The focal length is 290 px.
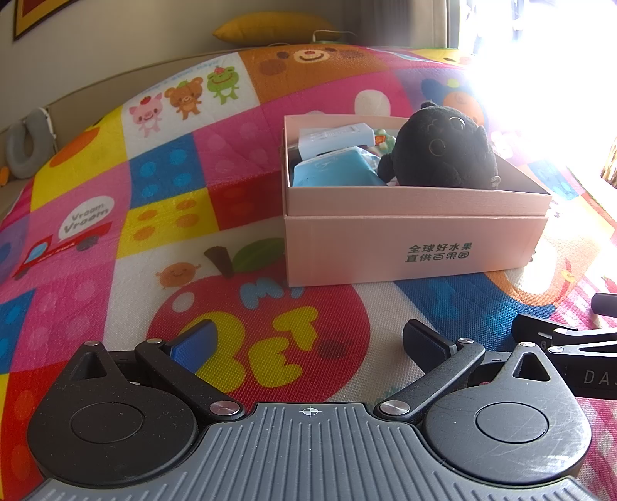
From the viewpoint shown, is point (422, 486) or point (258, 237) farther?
point (258, 237)

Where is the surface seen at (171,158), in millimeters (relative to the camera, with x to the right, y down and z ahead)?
(-164, -115, 304)

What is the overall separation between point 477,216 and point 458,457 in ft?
0.494

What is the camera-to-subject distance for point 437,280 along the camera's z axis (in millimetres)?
191

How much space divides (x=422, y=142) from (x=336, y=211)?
0.076m

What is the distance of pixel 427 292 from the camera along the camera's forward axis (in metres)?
0.189

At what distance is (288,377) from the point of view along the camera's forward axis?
149 millimetres

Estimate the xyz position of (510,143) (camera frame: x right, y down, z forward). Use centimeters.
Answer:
(33.8, -18.6, 37.0)

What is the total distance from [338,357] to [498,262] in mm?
137

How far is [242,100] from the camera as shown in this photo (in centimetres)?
32.3

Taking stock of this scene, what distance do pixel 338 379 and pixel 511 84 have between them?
0.591 metres

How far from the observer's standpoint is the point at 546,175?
358 mm

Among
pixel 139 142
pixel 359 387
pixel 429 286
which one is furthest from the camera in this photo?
pixel 139 142

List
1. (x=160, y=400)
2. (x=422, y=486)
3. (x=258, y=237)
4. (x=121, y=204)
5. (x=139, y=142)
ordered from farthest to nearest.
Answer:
(x=139, y=142) → (x=121, y=204) → (x=258, y=237) → (x=160, y=400) → (x=422, y=486)

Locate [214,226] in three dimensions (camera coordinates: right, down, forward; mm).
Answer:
(-83, -24, 244)

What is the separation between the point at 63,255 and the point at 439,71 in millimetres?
547

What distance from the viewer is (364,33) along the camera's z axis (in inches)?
29.04

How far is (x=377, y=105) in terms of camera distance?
1.093ft

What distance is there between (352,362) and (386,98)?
0.333 m

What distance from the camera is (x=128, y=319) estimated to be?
0.532 ft

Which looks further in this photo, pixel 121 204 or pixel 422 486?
pixel 121 204

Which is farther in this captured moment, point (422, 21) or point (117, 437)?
point (422, 21)

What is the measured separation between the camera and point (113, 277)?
7.36 inches
